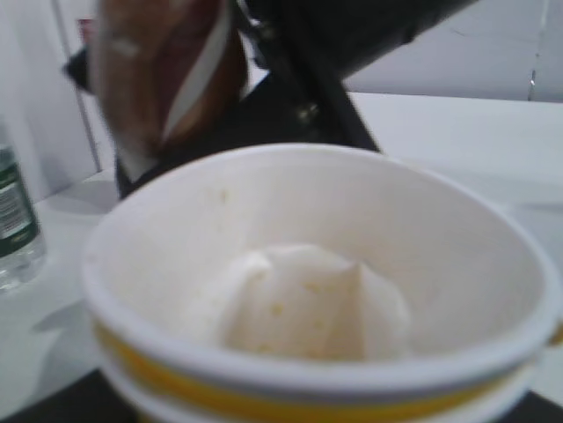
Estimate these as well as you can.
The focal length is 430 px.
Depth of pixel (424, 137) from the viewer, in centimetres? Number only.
47.4
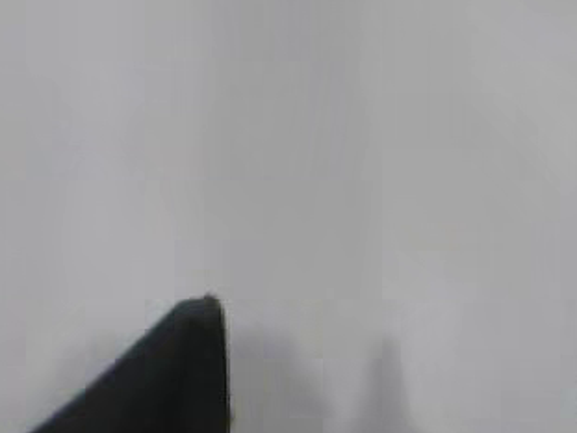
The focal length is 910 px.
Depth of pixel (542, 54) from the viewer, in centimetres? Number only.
32.8
